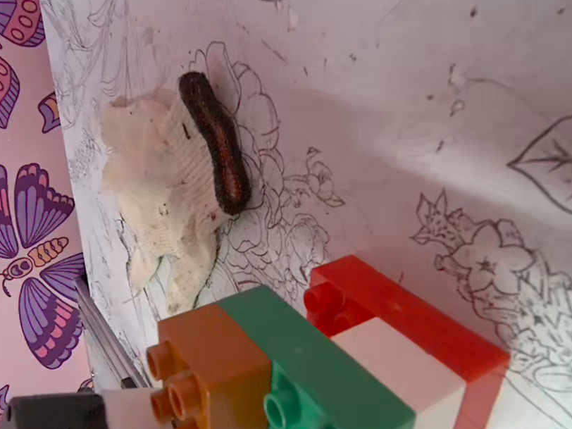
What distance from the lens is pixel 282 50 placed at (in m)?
0.188

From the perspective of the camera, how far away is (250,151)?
0.219 metres

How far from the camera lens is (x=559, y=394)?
0.398 ft

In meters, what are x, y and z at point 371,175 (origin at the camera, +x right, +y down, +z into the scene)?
(0.027, -0.011, 0.162)

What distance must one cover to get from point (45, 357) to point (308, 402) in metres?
0.679

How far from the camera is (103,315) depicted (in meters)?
0.549

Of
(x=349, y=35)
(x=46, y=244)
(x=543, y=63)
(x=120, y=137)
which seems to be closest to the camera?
(x=543, y=63)

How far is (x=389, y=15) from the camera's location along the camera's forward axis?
0.479ft

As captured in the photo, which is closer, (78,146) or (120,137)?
(120,137)

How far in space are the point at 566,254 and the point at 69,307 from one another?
67.9 cm

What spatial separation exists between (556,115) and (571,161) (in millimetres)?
10

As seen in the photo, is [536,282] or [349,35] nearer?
[536,282]

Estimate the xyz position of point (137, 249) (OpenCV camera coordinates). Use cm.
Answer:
(-11.9, 2.7, 37.2)

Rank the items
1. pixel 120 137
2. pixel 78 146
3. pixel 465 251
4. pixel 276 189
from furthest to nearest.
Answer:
pixel 78 146, pixel 120 137, pixel 276 189, pixel 465 251

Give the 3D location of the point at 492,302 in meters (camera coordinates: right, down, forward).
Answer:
(0.056, 0.023, 0.133)

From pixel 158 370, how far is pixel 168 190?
166 millimetres

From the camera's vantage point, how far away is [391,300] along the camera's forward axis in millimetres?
151

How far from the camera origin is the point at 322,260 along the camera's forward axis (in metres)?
0.190

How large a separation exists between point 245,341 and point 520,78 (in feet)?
0.293

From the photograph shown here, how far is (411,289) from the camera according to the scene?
15.5cm

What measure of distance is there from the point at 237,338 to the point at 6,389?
26.71 inches

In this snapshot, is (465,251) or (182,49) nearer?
(465,251)

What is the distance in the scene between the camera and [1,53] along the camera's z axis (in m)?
0.533
